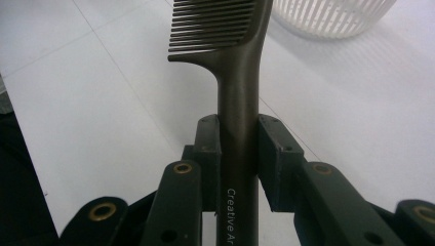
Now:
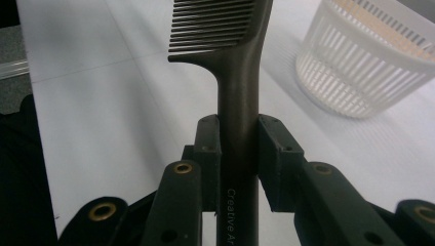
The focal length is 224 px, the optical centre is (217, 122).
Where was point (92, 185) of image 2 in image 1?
[72, 161]
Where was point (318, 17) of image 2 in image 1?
out of view
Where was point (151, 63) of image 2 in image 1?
[111, 31]
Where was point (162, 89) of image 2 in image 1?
[125, 56]
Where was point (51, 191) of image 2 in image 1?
[37, 173]
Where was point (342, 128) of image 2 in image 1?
[326, 54]
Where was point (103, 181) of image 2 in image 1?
[81, 157]
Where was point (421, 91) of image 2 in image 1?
out of view
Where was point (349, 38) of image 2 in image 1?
out of view
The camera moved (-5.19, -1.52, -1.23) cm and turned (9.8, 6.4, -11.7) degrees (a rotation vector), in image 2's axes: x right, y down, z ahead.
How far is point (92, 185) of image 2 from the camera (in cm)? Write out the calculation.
Match in image 1: (72, 161)
Lens distortion: small
Without the rotation = (72, 161) rotated by (-9.8, -6.4, 11.7) degrees = (17, 170)
Parallax in x = 17 − 92 = -75 px
Pixels from centre = 17 − 217 = -200 px
Depth = (focal length × move right − pixels from centre × move ahead) ÷ parallax = (224 × (-5.19) − (-200) × (-1.23)) ÷ (-75) = (-1162.56 − 246) ÷ (-75) = -1408.56 ÷ (-75) = 18.8 cm
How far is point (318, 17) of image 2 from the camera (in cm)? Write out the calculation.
Match in image 1: out of view, so can't triangulate
Depth by eye ≈ 23.9 cm
